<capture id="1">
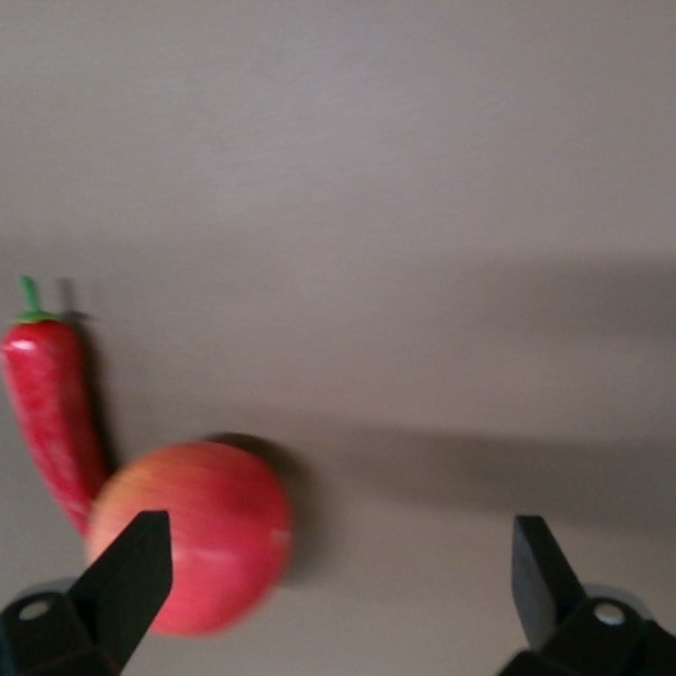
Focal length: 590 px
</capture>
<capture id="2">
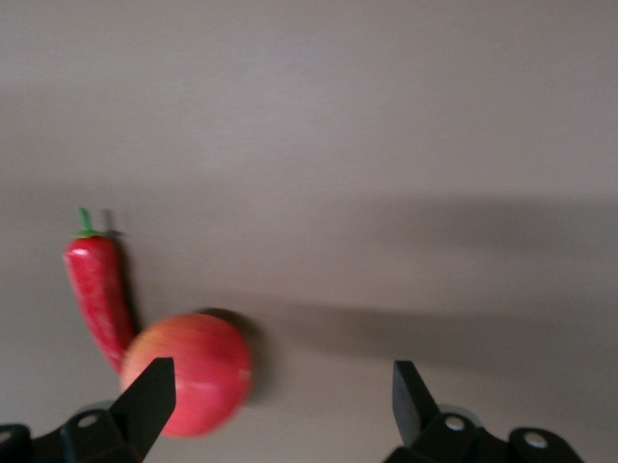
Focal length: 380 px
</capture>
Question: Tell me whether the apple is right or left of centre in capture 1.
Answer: left

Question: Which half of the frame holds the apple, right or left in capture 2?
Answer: left

